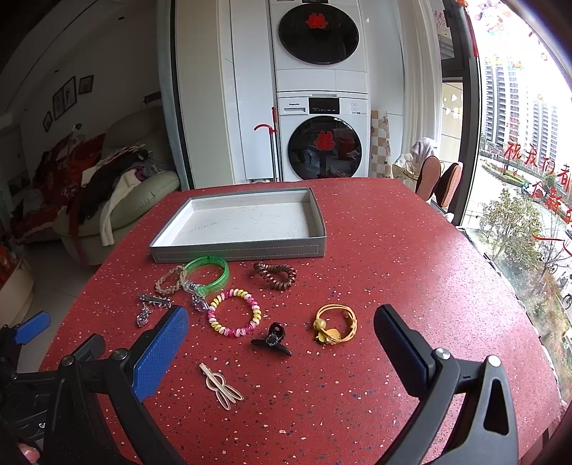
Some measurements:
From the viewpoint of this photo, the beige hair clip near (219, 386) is 7 inches away.
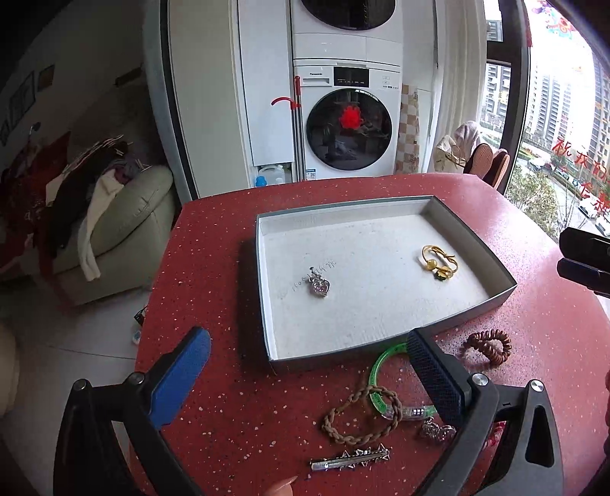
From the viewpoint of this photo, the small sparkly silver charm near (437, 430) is 5 inches away.
